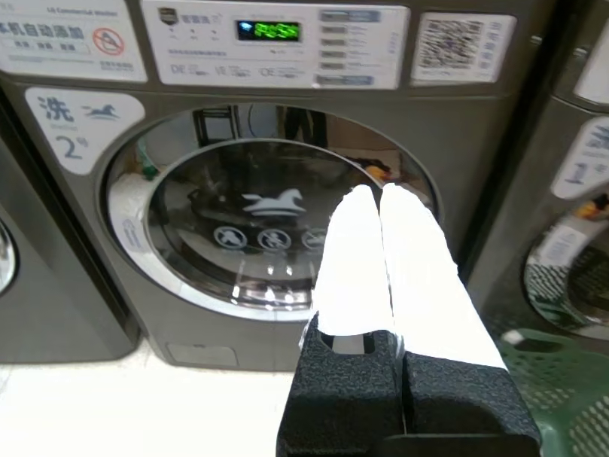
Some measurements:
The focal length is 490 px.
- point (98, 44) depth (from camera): 564 mm
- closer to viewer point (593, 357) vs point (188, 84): Point (188, 84)
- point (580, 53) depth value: 550 mm
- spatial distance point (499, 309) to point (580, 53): 571 mm
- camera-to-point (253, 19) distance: 523 mm
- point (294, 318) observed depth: 1027 mm
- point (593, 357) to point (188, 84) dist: 924 mm
